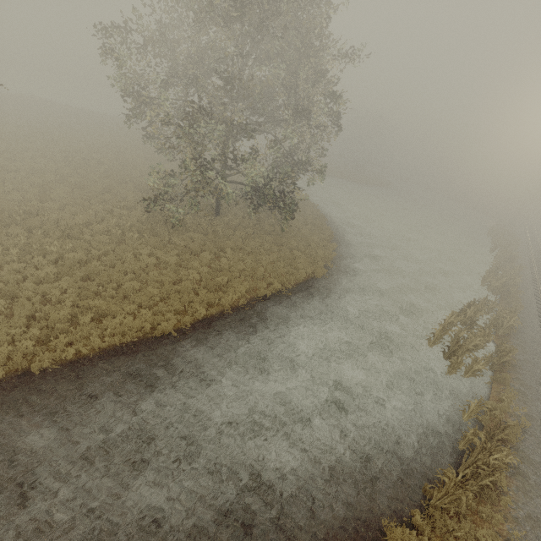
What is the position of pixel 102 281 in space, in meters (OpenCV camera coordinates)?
(-7.55, 0.48, 12.16)

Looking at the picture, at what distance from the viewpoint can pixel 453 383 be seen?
524 inches

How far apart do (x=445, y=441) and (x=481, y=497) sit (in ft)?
6.00

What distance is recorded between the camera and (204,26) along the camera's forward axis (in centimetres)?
1360

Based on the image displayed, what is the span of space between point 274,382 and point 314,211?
2126 cm

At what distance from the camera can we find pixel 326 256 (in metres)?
20.6

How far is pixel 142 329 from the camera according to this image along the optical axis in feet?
35.0

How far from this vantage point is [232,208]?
2286 cm

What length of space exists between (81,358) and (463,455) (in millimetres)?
14301

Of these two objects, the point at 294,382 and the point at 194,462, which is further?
the point at 294,382

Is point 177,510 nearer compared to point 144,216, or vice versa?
point 177,510

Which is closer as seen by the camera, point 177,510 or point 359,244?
point 177,510

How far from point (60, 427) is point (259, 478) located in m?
5.88

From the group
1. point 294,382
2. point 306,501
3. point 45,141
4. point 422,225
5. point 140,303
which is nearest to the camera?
point 306,501

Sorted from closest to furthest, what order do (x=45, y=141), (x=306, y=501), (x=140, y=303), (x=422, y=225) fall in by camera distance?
(x=306, y=501) → (x=140, y=303) → (x=45, y=141) → (x=422, y=225)

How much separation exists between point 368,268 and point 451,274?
10.1 m

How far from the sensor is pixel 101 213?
17078 millimetres

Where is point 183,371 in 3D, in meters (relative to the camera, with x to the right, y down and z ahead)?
(-3.26, 3.76, 10.07)

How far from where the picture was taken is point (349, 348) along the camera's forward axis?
13.5 m

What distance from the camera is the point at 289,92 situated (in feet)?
59.0

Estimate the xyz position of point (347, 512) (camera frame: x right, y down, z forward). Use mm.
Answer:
(2175, 6886, 7691)

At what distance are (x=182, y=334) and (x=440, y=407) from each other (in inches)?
459
